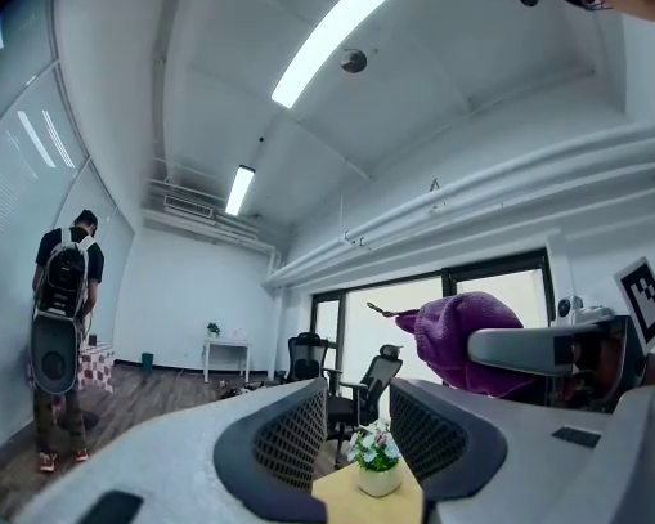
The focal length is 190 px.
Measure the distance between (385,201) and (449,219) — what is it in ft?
3.278

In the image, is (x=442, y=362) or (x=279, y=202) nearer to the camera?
(x=442, y=362)

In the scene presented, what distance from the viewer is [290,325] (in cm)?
378.2

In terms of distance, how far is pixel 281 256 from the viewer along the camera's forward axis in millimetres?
4512

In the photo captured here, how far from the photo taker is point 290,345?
2339 mm

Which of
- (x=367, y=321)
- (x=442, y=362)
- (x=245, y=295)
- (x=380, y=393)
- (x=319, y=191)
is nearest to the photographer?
(x=442, y=362)

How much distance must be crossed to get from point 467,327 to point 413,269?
1.926 m

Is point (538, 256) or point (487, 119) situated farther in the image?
point (487, 119)

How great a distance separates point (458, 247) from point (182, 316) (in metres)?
4.544

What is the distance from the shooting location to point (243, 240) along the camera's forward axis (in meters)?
3.987

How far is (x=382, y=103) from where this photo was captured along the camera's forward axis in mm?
1742

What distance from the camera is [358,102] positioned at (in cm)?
178.8

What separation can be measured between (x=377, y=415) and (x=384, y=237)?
1.651m

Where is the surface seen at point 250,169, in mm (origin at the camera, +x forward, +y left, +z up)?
(2269, 948, 1122)

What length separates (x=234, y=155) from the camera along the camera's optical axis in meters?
2.738

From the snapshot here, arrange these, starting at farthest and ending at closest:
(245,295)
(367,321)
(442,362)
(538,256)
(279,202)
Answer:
(245,295) → (279,202) → (367,321) → (538,256) → (442,362)

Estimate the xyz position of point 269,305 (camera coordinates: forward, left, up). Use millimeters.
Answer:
(4309, 1314, -960)

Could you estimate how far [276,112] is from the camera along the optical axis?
209.0cm

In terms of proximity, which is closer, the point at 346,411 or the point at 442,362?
the point at 442,362

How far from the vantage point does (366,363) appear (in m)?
2.312

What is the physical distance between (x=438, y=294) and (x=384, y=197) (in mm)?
1295

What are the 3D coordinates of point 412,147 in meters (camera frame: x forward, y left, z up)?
(2.081, -0.975, 1.422)

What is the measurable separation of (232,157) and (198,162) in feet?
2.120
